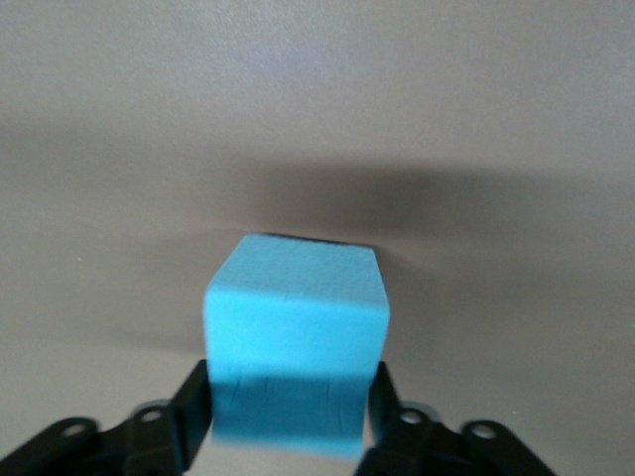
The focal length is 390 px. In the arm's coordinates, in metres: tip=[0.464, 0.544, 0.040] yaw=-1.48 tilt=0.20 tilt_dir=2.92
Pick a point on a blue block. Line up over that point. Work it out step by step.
Blue block: pixel (296, 311)
Going straight down, the gripper lands at: (294, 379)
Gap right in the image ≈ 0.005 m
Gap up in the image ≈ 0.043 m
Image right, in the arm's axes = (cos(yaw), sin(yaw)) = (cos(-1.48), sin(-1.48)) = (0.091, -0.996)
Image up, in the arm's axes = (-sin(yaw), cos(yaw)) = (0.996, 0.091)
Move = gap right × image right + gap up × image up = 0.005 × (0.091, -0.996) + 0.043 × (0.996, 0.091) = (0.043, -0.001) m
Target = tip + move = (0.464, 0.544) + (0.043, -0.001) = (0.507, 0.543) m
Length of the move = √(0.043² + (-0.001)²) = 0.043 m
Already lined up (within 0.02 m)? 0.043 ≥ 0.02, so no
